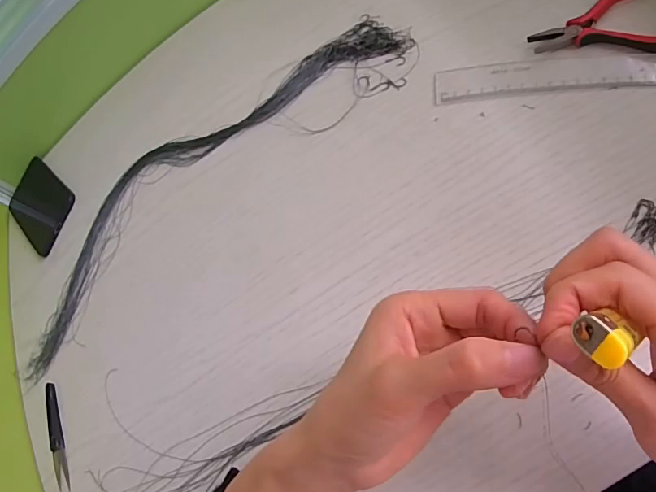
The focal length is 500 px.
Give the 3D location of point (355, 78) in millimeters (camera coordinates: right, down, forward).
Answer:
(16, -137, 396)

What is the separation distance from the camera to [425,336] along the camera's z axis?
20.5 centimetres

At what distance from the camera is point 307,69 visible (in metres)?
0.42

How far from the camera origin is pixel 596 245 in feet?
0.56

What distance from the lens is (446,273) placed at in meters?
0.31

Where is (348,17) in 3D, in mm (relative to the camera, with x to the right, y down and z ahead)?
(6, -212, 434)

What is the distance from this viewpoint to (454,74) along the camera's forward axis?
1.173 feet

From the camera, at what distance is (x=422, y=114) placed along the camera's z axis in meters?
0.36

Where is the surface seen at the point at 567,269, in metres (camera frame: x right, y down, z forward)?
(0.091, 0.008, 0.176)

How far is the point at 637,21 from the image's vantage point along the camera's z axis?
0.31m

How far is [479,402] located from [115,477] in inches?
12.44

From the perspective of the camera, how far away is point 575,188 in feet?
0.95

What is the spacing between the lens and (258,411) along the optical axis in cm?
33.2
